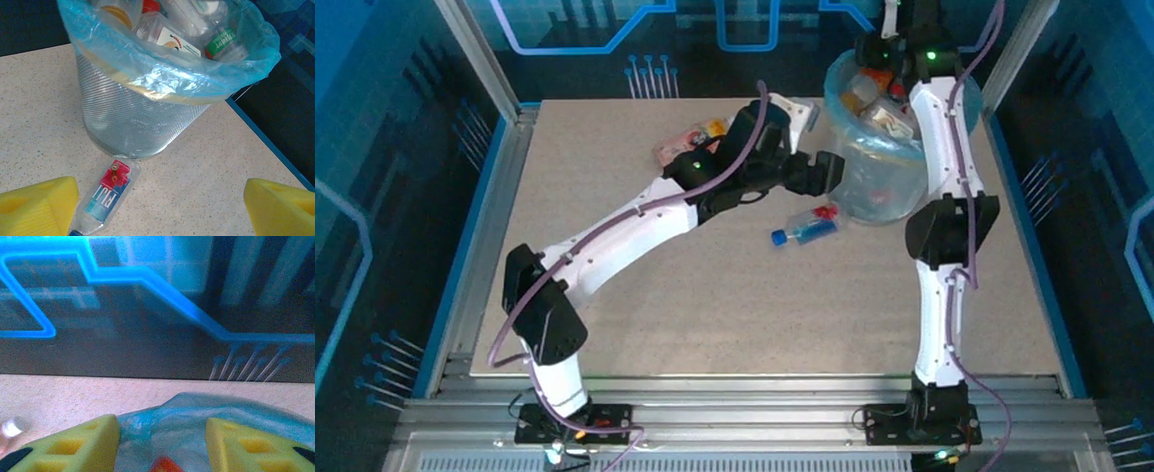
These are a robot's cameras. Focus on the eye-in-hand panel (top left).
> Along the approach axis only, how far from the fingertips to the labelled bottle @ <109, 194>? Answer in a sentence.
Ignoring sideways offset, the labelled bottle @ <109, 194> is ahead of the fingertips along the tool axis by 14.8 cm.
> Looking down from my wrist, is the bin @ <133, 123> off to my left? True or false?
True
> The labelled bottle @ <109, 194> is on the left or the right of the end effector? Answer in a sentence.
Aligning the TCP with the labelled bottle @ <109, 194> requires a shift to the left.
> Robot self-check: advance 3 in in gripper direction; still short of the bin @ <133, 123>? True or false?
True
